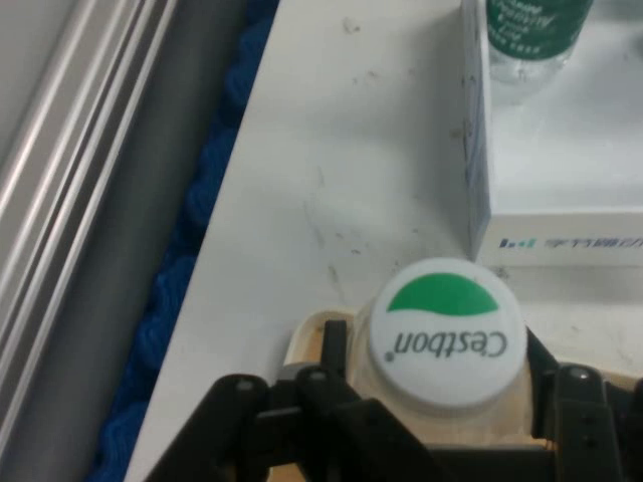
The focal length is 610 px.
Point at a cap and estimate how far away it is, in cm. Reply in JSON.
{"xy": [447, 331], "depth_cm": 14.8}
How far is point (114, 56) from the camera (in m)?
0.519
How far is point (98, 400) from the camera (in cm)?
55.8
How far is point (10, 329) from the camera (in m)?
0.443
